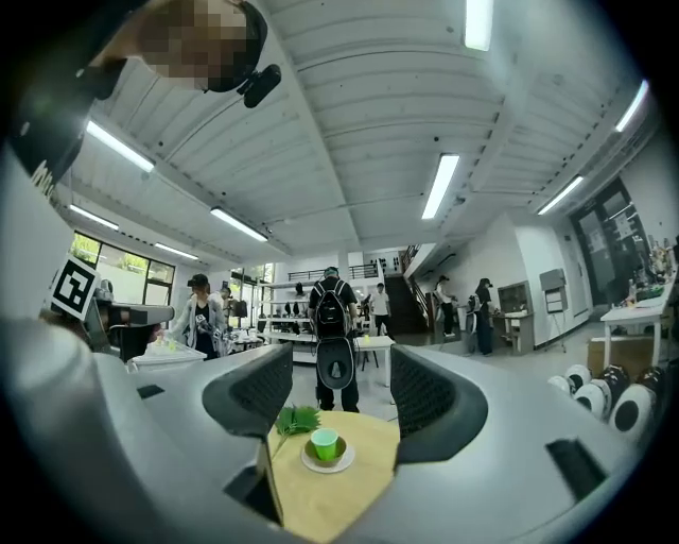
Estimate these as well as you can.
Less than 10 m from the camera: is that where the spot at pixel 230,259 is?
yep
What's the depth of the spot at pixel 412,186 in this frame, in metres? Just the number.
2.136
